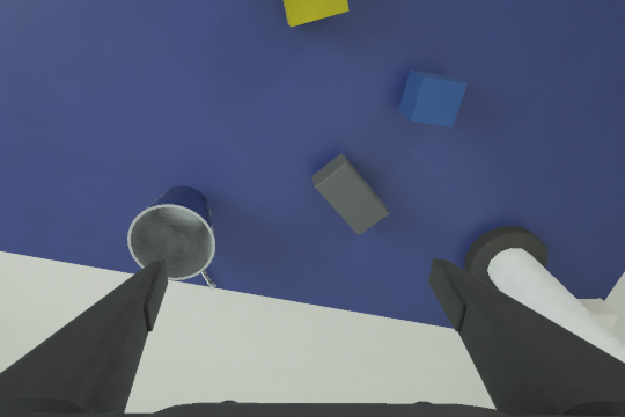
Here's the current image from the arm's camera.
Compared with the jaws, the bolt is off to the left.
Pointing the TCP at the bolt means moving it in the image down.
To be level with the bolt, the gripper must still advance 32.8 cm.
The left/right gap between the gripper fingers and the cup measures 11.6 cm left.
